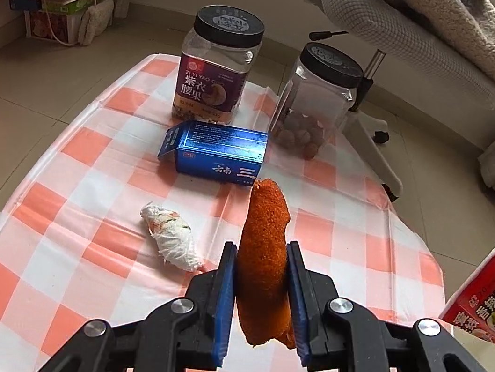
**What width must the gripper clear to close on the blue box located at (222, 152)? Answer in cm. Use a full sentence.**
The breadth of the blue box located at (222, 152) is about 7.2 centimetres.

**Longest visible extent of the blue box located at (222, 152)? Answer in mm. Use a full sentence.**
End to end, the blue box located at (222, 152) spans about 132 millimetres.

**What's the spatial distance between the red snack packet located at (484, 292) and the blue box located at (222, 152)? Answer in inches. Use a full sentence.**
A string stretched from the red snack packet located at (484, 292) to the blue box located at (222, 152) would measure 13.1 inches.

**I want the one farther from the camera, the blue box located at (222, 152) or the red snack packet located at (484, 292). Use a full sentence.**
Of the two, the blue box located at (222, 152) and the red snack packet located at (484, 292), the farther is the blue box.

